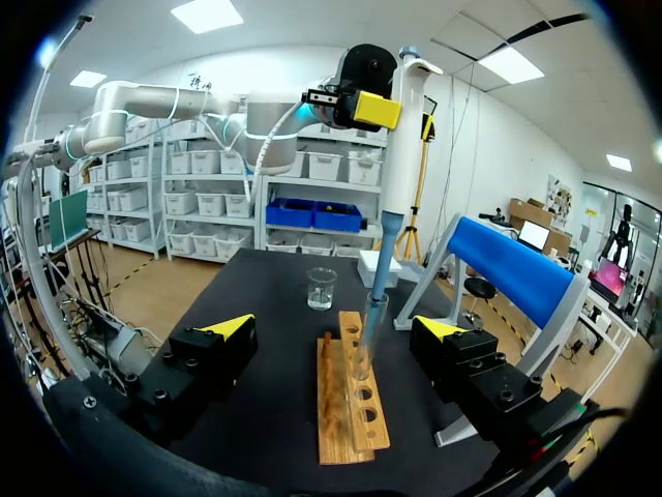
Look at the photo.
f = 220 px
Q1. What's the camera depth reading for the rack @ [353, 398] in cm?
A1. 19.9 cm

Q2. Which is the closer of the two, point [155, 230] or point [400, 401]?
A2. point [400, 401]

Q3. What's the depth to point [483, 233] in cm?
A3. 29.0 cm

